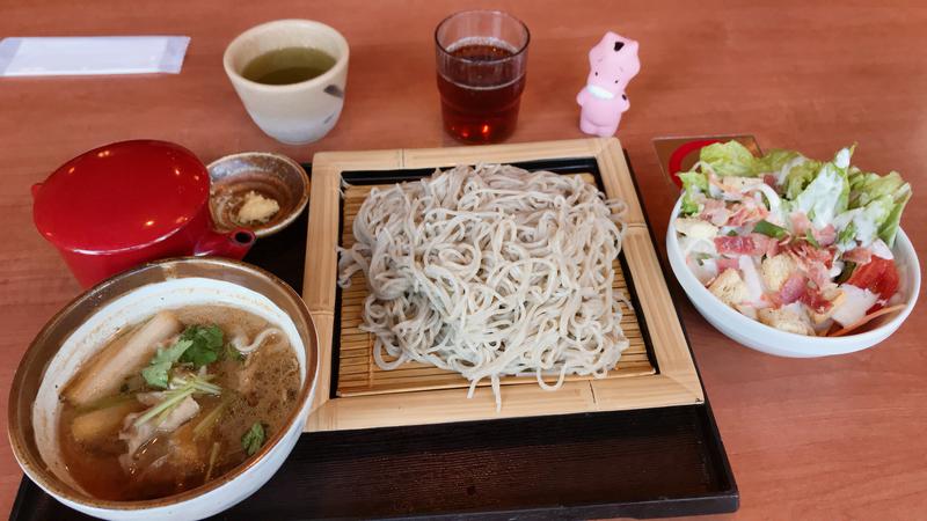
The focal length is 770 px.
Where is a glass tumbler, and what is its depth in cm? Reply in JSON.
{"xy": [481, 73], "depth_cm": 54.2}
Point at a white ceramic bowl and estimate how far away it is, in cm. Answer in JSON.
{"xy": [789, 339], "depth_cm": 42.5}
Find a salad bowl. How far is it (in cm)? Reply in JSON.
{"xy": [794, 250], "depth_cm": 45.8}
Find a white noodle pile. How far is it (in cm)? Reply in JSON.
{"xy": [491, 274], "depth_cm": 45.5}
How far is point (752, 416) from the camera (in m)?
0.44
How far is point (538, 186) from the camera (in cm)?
50.4
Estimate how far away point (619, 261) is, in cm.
50.0
